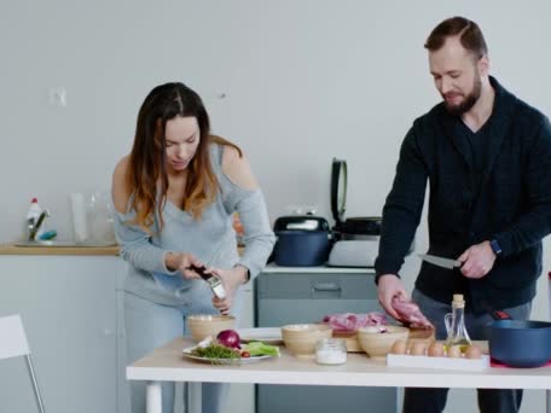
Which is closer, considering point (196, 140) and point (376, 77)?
point (196, 140)

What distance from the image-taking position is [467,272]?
239 centimetres

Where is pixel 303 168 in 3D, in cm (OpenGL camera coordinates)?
(12, 16, -423)

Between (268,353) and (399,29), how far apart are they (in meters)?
2.31

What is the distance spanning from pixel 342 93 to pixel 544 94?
844 mm

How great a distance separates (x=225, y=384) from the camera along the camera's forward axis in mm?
2701

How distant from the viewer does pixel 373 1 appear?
165 inches

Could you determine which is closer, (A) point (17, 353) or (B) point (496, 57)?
(A) point (17, 353)

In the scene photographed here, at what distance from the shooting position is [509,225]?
8.35 ft

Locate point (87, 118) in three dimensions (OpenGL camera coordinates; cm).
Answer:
(-83, 39, -437)

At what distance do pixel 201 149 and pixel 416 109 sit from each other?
1.67 meters

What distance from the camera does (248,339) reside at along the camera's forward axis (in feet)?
7.92

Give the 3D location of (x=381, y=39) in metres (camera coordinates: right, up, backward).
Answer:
(0.45, 0.71, -4.18)

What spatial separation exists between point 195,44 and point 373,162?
0.94 metres

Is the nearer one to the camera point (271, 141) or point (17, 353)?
point (17, 353)

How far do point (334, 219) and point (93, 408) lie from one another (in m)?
1.26

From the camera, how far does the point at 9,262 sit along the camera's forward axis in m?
4.00

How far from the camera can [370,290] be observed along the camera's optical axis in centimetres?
378

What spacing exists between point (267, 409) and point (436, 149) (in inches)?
61.7

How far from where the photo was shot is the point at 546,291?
404cm

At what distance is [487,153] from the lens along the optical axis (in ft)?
8.32
